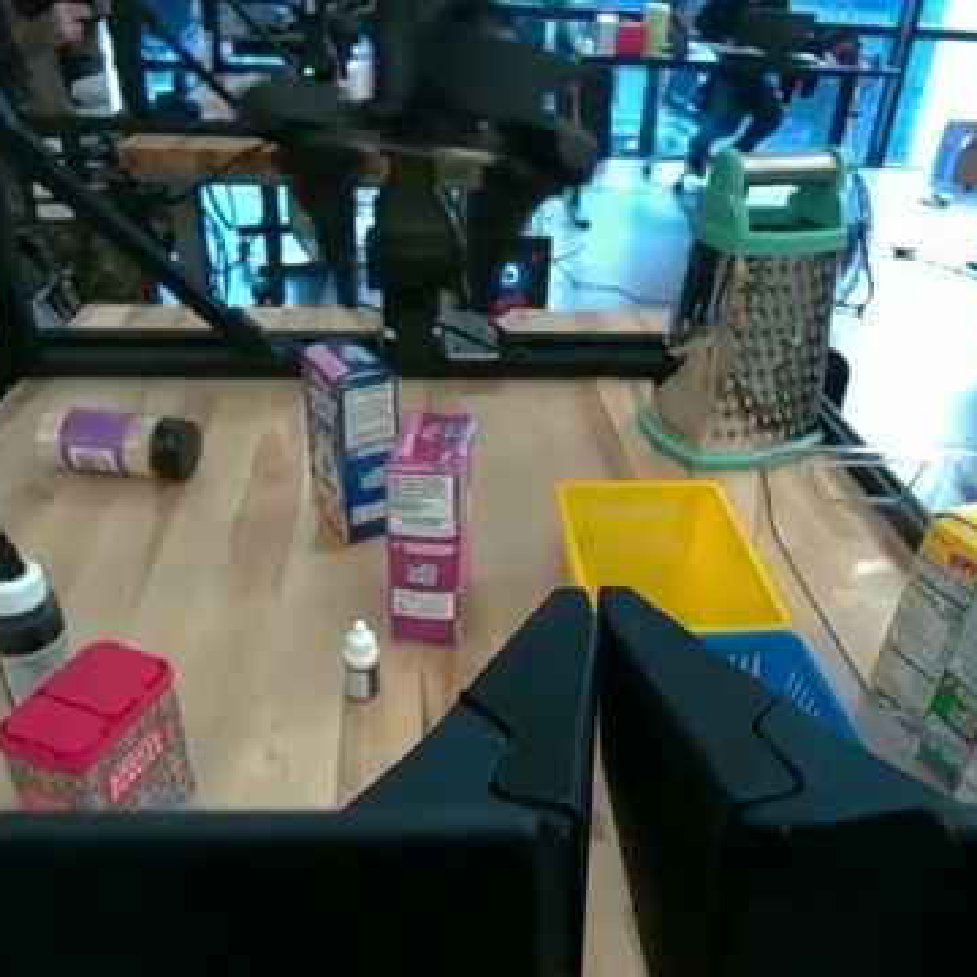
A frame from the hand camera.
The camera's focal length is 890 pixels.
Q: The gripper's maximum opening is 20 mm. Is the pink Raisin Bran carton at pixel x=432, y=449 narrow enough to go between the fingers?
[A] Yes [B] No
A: B
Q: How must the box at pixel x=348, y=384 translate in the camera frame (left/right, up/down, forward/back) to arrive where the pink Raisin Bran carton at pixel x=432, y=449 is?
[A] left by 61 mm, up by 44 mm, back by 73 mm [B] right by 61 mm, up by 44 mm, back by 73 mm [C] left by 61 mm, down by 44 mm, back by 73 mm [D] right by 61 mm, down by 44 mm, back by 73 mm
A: D
